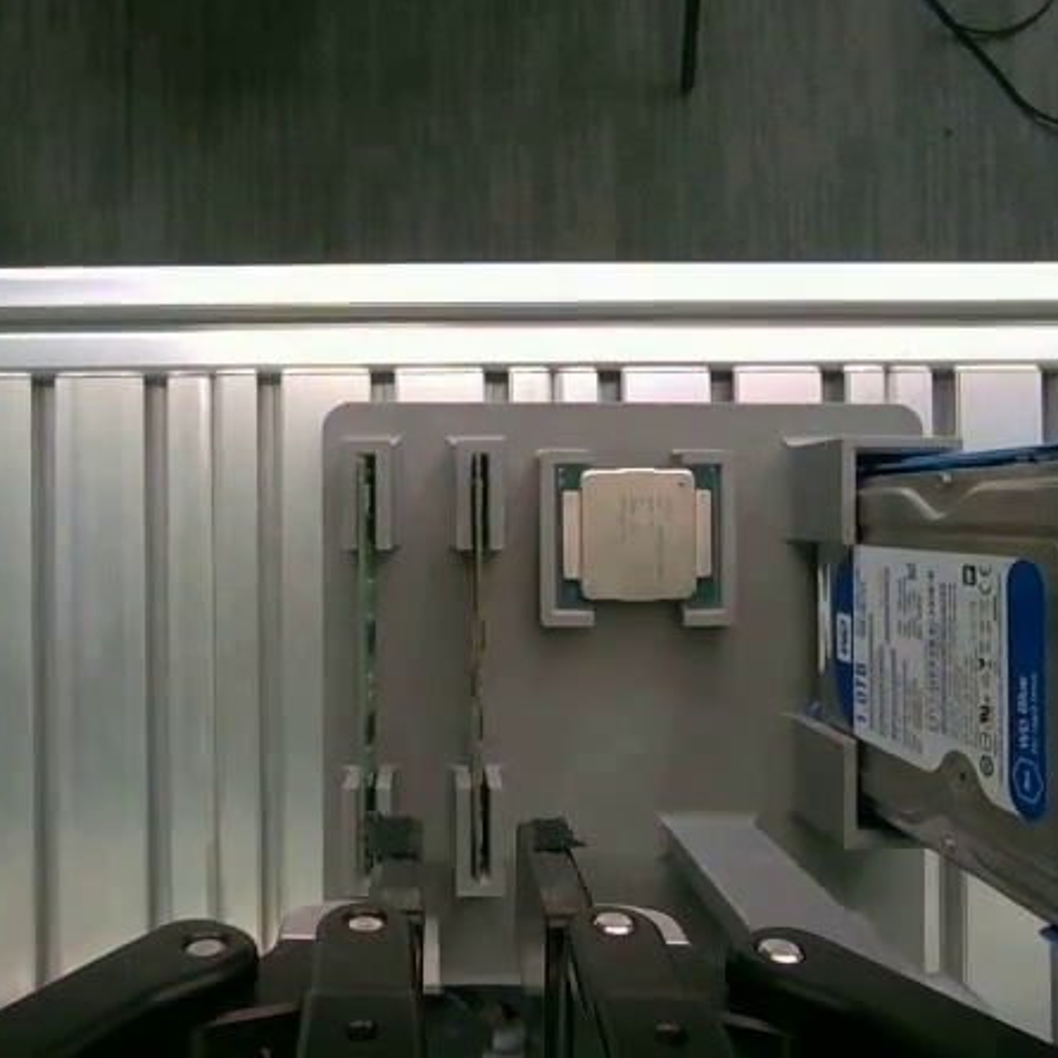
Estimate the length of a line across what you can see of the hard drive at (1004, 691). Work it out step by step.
Physical size ≈ 10.3 cm
Endpoints: (1004, 455), (1004, 892)
Size in pixels = 892 − 455 = 437 px
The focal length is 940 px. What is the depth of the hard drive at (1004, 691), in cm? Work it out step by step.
Distance = focal length × physical size ÷ size in pixels = 940 × 10.3 ÷ 437 = 22.2 cm
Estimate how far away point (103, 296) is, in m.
0.327
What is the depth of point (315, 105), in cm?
118.0
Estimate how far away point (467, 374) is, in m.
0.329
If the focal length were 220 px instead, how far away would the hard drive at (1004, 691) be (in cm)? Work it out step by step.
Distance = focal length × physical size ÷ size in pixels = 220 × 10.3 ÷ 437 = 5.2 cm
